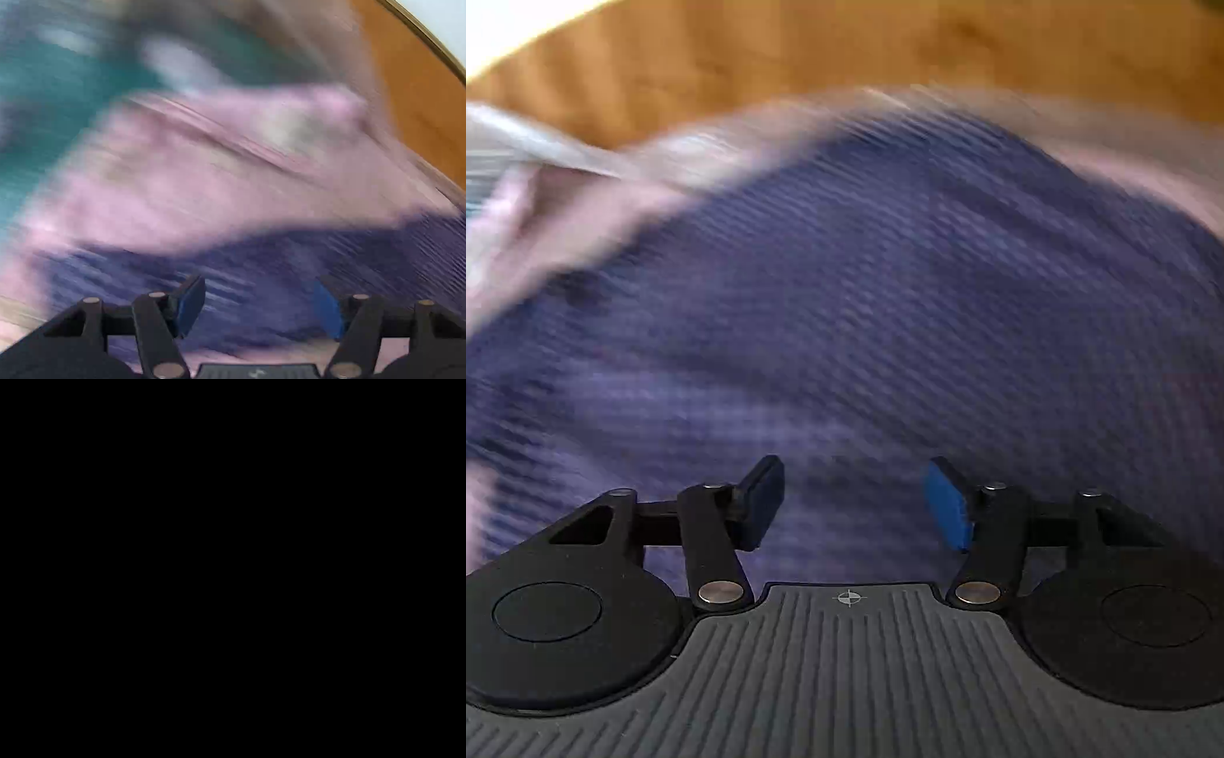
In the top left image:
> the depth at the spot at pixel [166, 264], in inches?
Roughly 9 inches.
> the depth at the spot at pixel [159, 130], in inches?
Roughly 11 inches.
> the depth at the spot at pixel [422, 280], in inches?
Roughly 15 inches.
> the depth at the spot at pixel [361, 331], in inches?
Roughly 3 inches.
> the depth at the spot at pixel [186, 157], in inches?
Roughly 12 inches.
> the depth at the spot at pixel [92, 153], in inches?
Roughly 10 inches.
